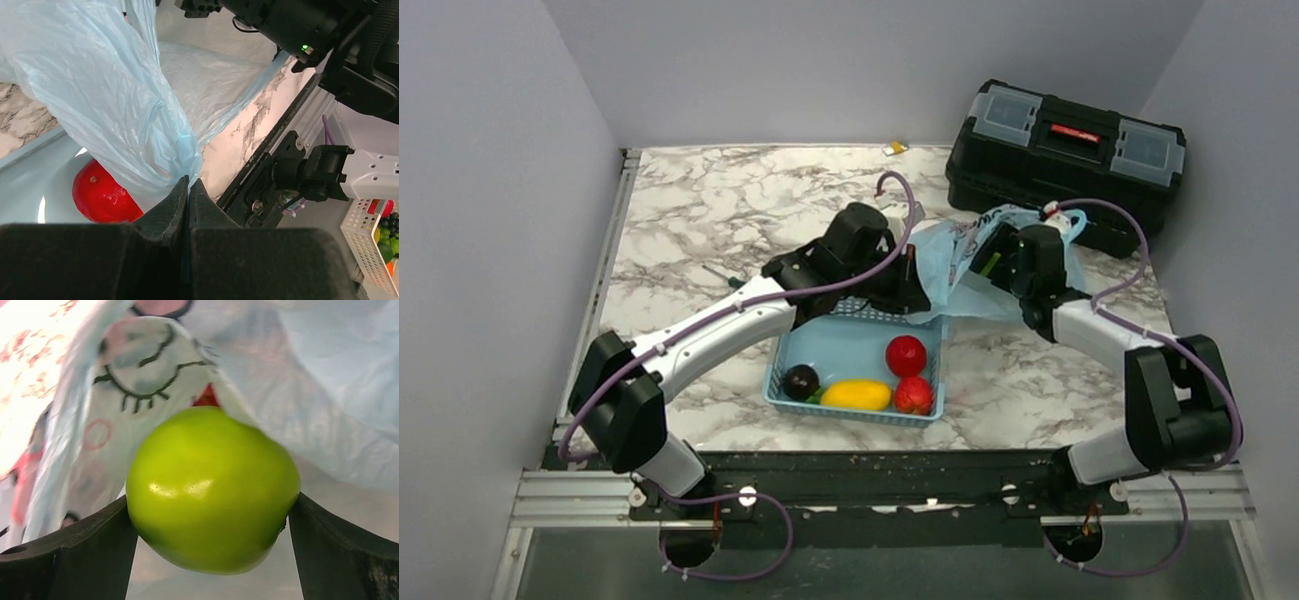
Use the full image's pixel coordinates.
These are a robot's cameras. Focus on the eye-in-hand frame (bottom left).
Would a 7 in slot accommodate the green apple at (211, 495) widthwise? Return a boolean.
true
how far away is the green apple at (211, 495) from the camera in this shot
10.5 cm
